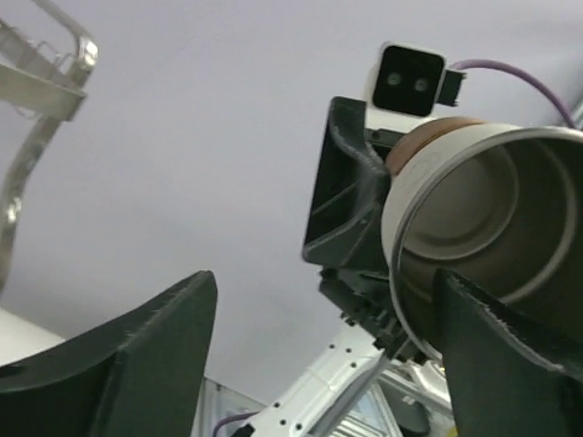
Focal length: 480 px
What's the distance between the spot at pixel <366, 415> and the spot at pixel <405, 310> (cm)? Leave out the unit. 102.8
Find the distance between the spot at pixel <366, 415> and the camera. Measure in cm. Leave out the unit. 107.9
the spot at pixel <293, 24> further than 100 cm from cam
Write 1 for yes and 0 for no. 0
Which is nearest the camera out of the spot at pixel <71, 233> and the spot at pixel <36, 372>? spot at pixel <36, 372>
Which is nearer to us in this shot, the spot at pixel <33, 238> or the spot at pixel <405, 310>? spot at pixel <405, 310>
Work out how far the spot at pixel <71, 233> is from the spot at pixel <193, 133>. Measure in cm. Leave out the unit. 24.4
